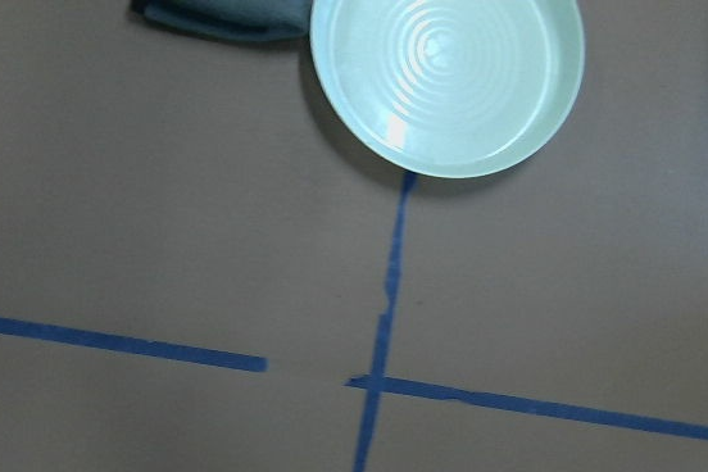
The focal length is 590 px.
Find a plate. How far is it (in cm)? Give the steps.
Position in the image: (454, 89)
Edges: (323, 89), (579, 89)
Span in the image = 579 - 323 = 256 px
Actual span ≈ 17.8 cm
Depth = focal length * actual span / span in the image = 590 * 17.8 / 256 = 41.0 cm
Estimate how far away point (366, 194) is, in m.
0.396
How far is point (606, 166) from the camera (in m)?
0.422
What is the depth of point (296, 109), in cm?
39.2
